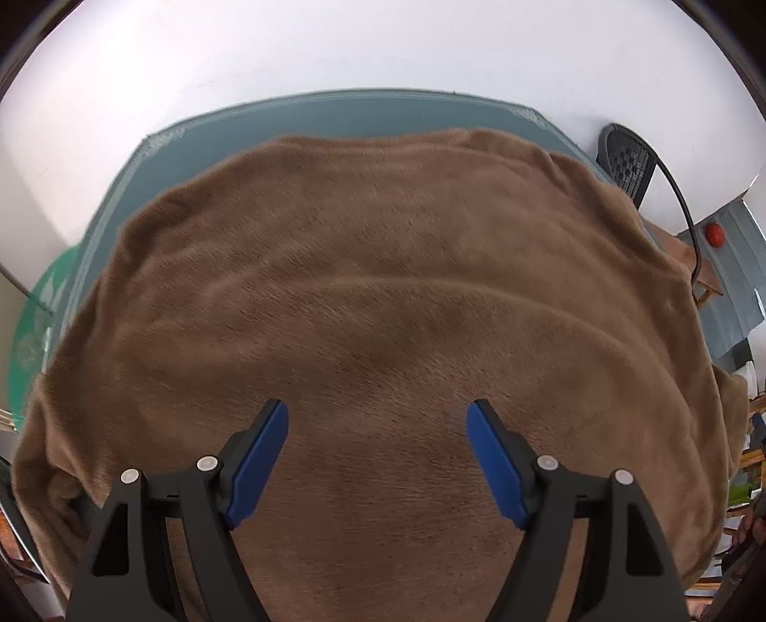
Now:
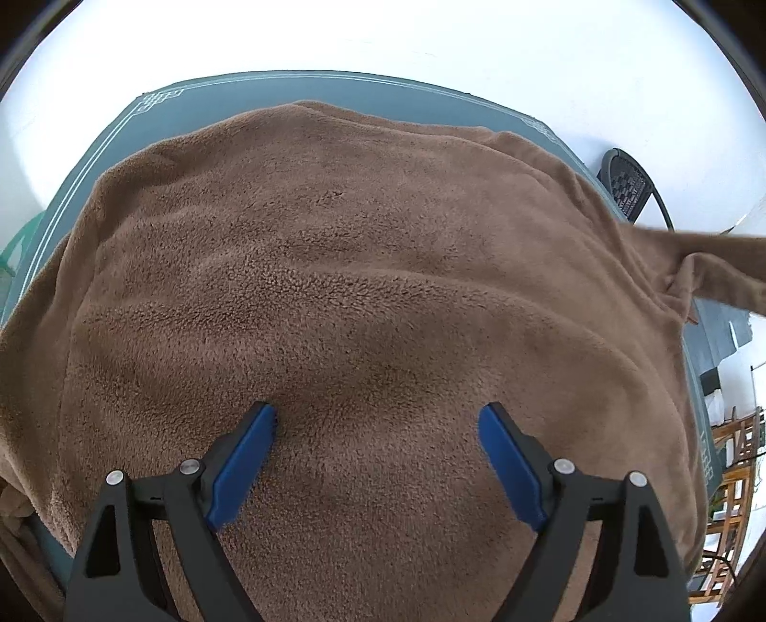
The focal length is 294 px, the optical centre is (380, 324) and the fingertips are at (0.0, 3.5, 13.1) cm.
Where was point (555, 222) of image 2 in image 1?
[528, 209]
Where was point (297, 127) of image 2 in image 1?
[279, 162]
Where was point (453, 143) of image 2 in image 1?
[422, 151]
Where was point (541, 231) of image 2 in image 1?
[512, 220]
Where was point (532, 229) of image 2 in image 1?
[502, 220]
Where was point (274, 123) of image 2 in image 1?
[260, 162]
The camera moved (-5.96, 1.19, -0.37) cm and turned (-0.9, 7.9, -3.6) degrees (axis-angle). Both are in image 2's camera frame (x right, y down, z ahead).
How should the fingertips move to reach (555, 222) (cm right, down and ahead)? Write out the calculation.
In image 1: (528, 209)
Lens distortion: too large to triangulate
Estimated depth ~ 21.7 cm
Right of the camera ~ 15.6 cm
Down from the camera ~ -9.1 cm
Offset = (right, down, depth) - fingertips = (15.6, -9.1, 21.7) - (0.0, 3.5, 13.1) = (15.6, -12.6, 8.6) cm
Is that point where the fingertips would close? no
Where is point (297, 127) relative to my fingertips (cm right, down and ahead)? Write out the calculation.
In image 1: (279, 162)
Lens distortion: too large to triangulate
Estimated depth ~ 18.3 cm
Right of the camera ~ -6.5 cm
Down from the camera ~ -15.3 cm
Offset = (right, down, depth) - fingertips = (-6.5, -15.3, 18.3) - (0.0, 3.5, 13.1) = (-6.5, -18.8, 5.2) cm
Is that point where the fingertips would close? no
